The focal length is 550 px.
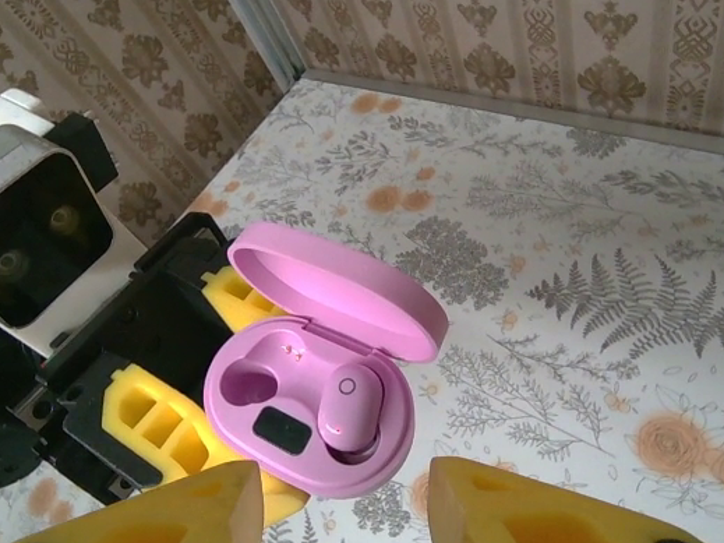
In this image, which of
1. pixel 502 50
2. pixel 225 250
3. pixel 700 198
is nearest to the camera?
pixel 225 250

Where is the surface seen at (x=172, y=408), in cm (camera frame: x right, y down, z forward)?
(-5.3, 3.8, 15.0)

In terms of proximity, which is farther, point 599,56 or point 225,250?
point 599,56

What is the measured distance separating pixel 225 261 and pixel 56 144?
6.1cm

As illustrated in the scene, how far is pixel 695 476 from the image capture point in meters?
0.38

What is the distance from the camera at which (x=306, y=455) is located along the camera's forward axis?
132 mm

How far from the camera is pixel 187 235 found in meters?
0.21

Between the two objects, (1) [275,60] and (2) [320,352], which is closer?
(2) [320,352]

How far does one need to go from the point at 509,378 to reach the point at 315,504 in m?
0.20

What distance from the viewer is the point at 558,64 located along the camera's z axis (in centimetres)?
58.7

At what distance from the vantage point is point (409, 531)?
0.42 metres

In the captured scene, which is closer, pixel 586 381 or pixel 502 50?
pixel 586 381

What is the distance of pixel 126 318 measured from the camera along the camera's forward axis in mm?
178

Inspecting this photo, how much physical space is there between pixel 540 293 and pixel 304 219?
0.961 ft

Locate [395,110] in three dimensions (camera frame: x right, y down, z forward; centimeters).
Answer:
(4.3, -20.7, 70.8)

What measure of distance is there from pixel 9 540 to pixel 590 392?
59.9 cm

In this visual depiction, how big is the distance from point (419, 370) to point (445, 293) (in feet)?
0.27

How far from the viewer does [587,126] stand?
58.6 cm

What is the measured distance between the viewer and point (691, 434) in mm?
392

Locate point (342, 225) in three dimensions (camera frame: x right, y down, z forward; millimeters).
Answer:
(-23, -53, 628)

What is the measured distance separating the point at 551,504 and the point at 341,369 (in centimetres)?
7.1

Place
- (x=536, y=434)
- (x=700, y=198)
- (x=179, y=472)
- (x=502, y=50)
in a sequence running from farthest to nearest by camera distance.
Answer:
(x=502, y=50)
(x=700, y=198)
(x=536, y=434)
(x=179, y=472)

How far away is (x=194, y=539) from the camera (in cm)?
6.5
